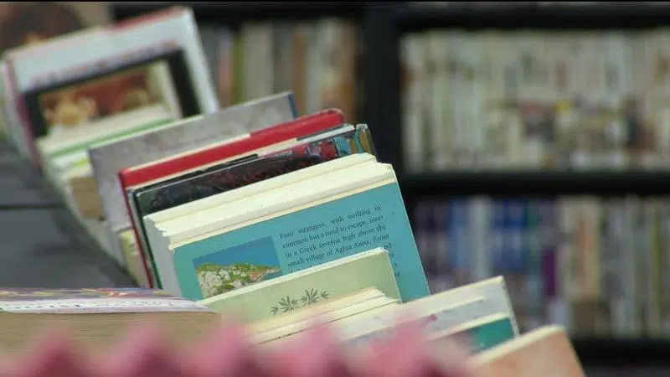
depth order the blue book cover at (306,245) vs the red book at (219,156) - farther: The red book
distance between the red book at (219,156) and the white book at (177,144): 9.8 centimetres
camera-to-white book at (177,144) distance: 93.2 centimetres
